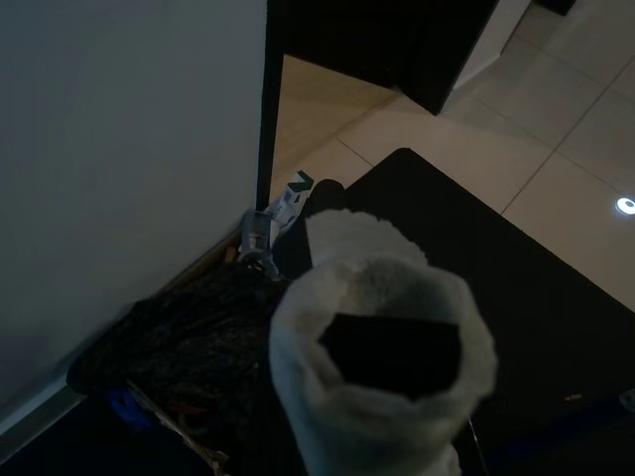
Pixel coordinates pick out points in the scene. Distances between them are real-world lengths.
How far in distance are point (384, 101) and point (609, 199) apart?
690mm

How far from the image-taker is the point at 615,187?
1.150 m

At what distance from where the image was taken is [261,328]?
1.962 ft

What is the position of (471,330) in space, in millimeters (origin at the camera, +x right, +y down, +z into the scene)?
(30, 19, 79)

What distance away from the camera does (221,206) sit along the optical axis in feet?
2.036

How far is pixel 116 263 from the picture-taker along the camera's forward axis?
50.7cm

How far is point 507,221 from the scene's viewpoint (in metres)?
1.005

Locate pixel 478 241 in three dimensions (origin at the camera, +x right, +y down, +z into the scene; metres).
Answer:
(0.378, 0.014, 0.963)

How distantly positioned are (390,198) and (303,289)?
3.085ft

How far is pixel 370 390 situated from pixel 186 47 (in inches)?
15.78

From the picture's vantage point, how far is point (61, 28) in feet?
0.951

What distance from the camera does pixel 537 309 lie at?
0.882 meters

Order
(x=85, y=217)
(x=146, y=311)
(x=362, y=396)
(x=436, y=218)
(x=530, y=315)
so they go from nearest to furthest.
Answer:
(x=362, y=396) < (x=85, y=217) < (x=146, y=311) < (x=530, y=315) < (x=436, y=218)

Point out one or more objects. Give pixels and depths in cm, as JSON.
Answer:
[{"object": "white fluffy sleeve", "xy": [382, 366], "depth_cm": 7.9}]

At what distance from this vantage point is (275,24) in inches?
18.05

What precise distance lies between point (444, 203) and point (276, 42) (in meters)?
0.660

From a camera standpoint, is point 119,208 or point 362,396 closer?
point 362,396

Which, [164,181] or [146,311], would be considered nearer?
[164,181]
